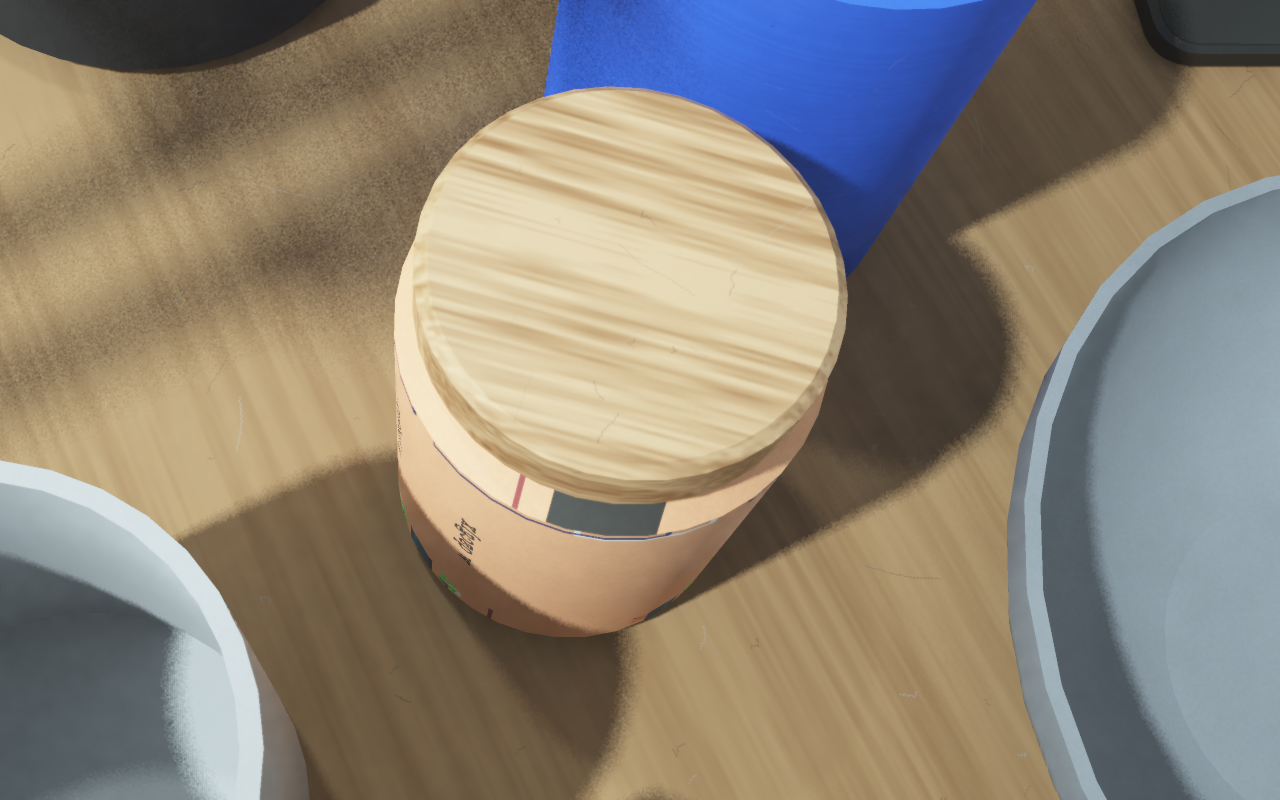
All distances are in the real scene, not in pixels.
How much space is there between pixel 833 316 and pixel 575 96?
0.168 feet

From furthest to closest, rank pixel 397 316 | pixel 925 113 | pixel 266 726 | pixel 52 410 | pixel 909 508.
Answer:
pixel 909 508 > pixel 52 410 > pixel 925 113 > pixel 397 316 > pixel 266 726

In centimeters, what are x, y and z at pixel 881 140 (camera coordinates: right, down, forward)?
(4.3, -4.6, 23.3)

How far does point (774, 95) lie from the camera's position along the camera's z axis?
218mm

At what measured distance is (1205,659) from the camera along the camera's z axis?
283 millimetres

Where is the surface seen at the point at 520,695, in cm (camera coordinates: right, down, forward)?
(-2.4, 5.9, 26.0)

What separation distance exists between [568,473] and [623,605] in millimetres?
67

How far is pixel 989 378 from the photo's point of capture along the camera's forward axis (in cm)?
30.5

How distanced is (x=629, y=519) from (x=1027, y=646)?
0.081 metres

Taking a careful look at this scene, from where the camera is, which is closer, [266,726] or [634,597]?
[266,726]

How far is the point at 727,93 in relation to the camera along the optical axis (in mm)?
221

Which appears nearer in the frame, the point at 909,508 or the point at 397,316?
the point at 397,316

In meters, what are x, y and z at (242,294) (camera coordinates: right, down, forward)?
(-0.086, -0.023, 0.283)

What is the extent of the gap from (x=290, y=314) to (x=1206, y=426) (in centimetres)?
20.8

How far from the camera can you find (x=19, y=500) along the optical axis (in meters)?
0.183

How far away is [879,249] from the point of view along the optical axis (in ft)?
1.027

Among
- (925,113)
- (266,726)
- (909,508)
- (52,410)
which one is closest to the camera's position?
(266,726)

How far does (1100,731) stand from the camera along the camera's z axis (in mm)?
264

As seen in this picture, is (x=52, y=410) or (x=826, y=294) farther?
(x=52, y=410)

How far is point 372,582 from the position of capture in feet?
0.866

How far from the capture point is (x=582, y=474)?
17.8cm

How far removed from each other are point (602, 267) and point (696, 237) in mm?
15

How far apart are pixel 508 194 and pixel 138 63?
0.483 ft
